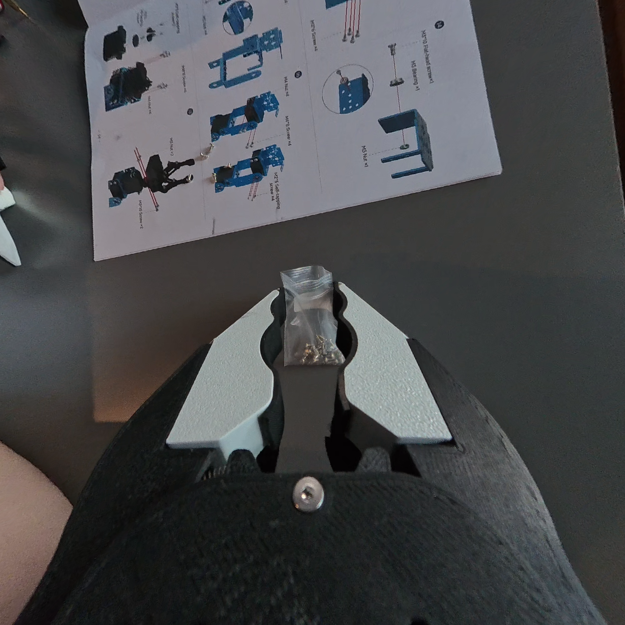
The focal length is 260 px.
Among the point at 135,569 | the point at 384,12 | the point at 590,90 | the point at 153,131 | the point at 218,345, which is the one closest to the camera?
the point at 135,569

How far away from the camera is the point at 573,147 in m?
0.137

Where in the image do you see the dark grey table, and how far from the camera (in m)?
(473, 304), 0.143 m

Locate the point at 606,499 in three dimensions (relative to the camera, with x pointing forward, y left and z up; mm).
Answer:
(124, -139, -88)

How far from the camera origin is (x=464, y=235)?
0.481 feet

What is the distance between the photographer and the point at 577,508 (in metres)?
0.126

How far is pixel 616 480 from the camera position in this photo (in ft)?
0.406

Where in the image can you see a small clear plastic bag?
(309, 304)

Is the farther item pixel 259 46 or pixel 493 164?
pixel 259 46

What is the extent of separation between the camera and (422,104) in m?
0.157

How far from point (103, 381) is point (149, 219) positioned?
12.8 cm

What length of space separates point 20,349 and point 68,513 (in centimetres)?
13.8

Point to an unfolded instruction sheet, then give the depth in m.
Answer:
[304,189], 0.171 m

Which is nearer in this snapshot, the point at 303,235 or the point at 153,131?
the point at 303,235

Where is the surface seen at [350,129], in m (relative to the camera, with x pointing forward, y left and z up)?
(0.167, -0.024, 0.117)

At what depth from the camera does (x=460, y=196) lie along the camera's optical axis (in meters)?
0.148

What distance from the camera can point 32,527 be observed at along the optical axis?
185 mm

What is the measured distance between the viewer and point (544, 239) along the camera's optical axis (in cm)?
13.7

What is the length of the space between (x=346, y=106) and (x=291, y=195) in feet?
0.214

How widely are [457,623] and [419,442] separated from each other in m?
0.030
